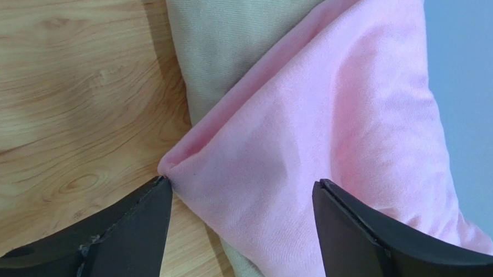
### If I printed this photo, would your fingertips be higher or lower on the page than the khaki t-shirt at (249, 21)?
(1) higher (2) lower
2

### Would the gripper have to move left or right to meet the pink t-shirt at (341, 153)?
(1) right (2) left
1

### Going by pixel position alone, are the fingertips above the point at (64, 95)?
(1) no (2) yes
1

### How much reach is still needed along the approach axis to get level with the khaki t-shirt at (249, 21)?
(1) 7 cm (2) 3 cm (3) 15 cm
1

